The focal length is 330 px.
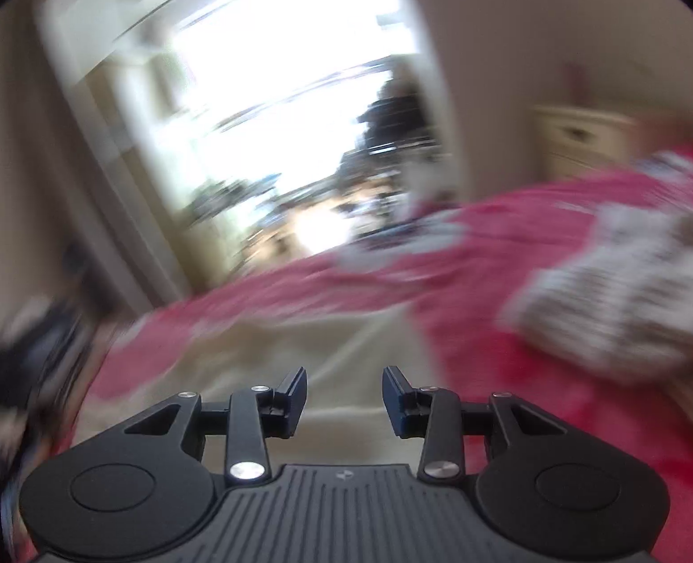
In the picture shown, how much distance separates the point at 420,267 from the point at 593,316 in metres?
0.237

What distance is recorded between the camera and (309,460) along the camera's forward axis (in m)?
0.207

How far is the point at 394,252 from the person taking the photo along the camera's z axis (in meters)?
0.477

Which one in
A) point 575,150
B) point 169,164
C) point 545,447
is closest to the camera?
point 545,447

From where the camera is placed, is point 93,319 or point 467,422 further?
point 93,319

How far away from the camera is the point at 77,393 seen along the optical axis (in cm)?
42.1

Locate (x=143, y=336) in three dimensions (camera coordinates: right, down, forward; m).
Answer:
(-0.386, 0.101, 0.546)

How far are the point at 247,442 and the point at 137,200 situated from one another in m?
1.934

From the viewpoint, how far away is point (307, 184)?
2.959 m

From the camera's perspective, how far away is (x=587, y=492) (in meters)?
0.041

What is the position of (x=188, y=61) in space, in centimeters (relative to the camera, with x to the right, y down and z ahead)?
(-124.3, -176.7, 201.7)

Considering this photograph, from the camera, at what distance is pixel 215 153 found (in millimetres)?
2283

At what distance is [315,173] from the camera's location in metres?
2.951

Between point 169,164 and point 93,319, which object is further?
point 169,164

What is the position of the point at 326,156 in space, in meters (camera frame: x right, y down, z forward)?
(-0.178, -1.132, 2.881)

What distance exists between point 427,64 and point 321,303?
1276mm

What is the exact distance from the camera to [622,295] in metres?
0.204

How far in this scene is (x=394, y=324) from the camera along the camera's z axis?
12.11 inches

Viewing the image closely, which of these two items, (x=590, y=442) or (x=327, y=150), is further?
(x=327, y=150)

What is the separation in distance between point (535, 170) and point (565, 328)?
1285 mm

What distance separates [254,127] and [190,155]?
2.994ft

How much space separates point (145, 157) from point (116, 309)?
0.839m

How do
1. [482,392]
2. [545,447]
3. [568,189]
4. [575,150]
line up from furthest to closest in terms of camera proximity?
[575,150], [568,189], [482,392], [545,447]
